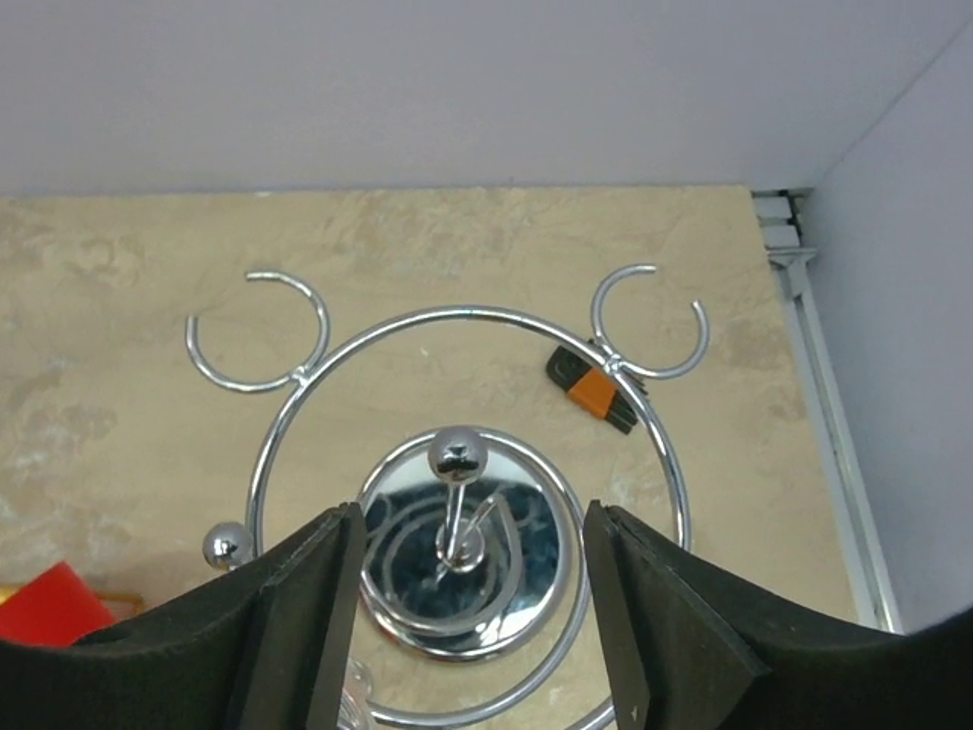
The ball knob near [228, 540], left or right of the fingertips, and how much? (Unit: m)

I'd say 0.072 metres to the left.

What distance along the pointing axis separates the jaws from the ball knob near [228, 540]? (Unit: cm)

Around 1.2 centimetres forward.

